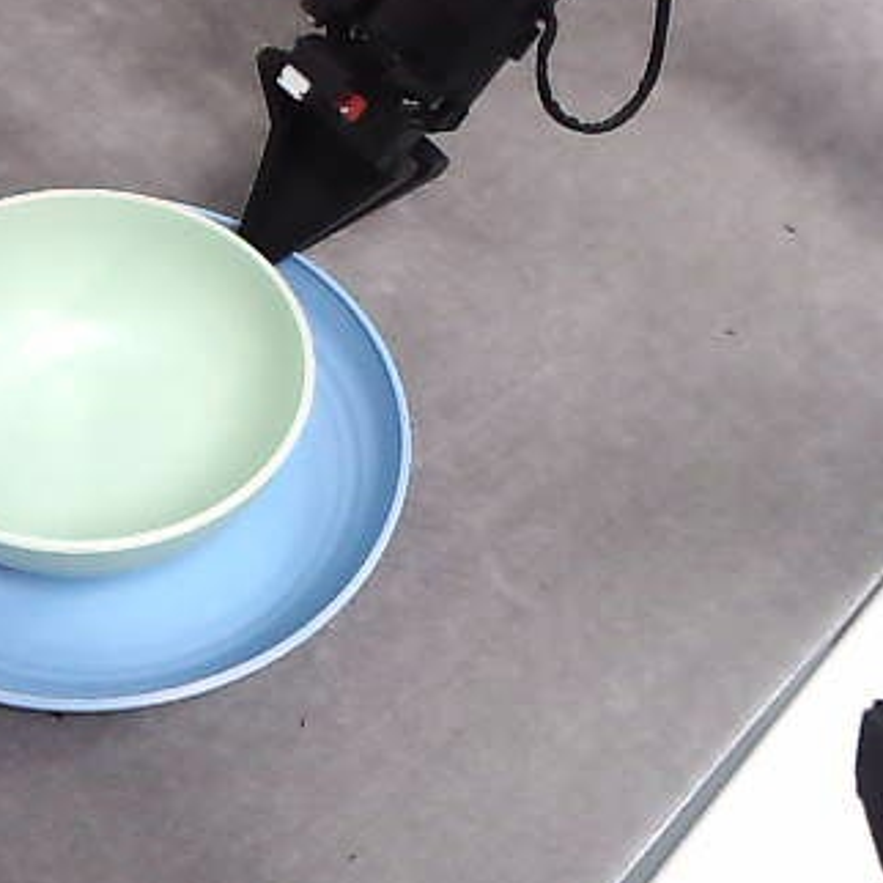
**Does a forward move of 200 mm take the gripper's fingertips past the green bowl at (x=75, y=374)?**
No.

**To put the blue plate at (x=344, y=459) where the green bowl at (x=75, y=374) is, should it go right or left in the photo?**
Left.

